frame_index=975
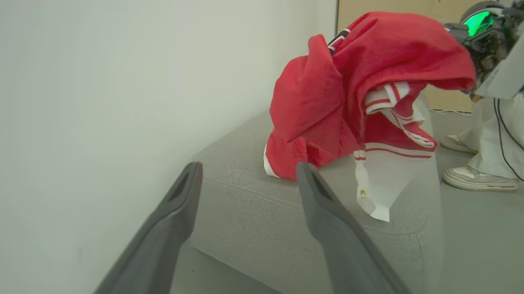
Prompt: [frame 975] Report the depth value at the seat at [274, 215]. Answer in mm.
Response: About 434 millimeters.

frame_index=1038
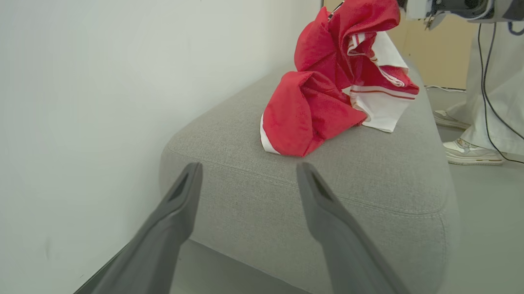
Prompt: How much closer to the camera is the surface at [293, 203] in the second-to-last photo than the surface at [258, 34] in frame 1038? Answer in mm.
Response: 521 millimeters.

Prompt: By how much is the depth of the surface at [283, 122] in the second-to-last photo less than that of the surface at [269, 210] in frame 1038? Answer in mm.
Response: 130 millimeters.

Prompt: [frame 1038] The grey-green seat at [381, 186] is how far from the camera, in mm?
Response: About 336 millimeters.

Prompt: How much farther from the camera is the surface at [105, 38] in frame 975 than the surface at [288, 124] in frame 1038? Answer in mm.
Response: 83 millimeters.

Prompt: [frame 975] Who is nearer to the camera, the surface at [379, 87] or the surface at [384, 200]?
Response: The surface at [379, 87].

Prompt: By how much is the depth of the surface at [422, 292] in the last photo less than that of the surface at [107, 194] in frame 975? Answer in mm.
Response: 214 millimeters.

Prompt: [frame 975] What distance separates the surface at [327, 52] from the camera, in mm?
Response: About 220 millimeters.

